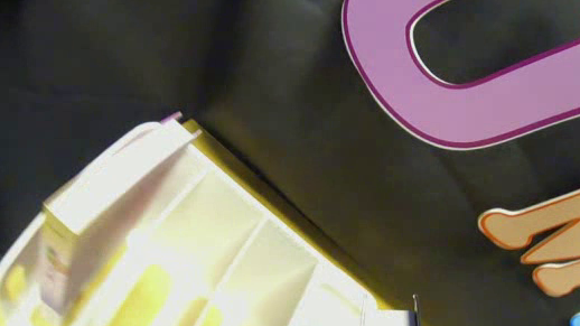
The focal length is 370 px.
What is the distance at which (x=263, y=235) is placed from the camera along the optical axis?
1.383ft

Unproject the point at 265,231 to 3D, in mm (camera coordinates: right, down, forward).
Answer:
(-29, 89, 419)

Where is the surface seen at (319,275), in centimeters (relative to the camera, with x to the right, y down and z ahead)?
(3.3, 14.8, 40.2)

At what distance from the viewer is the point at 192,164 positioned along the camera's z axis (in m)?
0.406

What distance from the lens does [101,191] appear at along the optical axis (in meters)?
0.243

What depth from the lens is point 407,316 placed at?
0.169m

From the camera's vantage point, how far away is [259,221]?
417 millimetres

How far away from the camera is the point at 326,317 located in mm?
371

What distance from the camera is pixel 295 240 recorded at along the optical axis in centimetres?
41.7

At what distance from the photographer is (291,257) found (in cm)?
42.7
